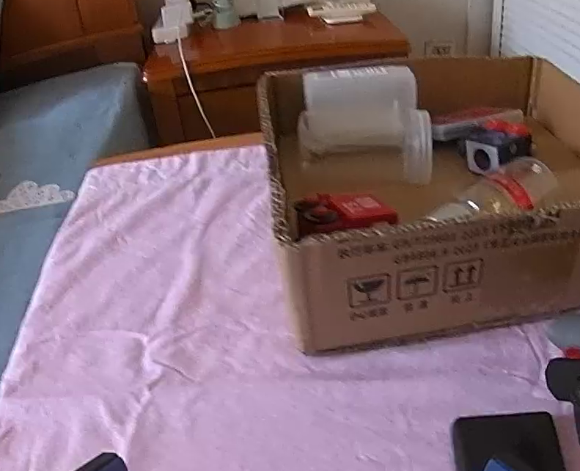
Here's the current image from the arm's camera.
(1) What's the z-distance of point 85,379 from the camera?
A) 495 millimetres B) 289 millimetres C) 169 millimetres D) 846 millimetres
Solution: B) 289 millimetres
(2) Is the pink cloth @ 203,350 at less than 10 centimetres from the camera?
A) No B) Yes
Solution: A) No
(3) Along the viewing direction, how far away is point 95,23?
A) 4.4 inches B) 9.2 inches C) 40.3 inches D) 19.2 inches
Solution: C) 40.3 inches
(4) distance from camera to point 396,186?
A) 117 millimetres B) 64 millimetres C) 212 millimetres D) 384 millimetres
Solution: D) 384 millimetres
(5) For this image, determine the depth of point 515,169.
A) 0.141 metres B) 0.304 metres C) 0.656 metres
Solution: B) 0.304 metres
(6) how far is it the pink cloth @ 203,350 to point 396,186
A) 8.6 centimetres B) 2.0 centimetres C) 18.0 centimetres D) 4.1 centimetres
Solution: C) 18.0 centimetres
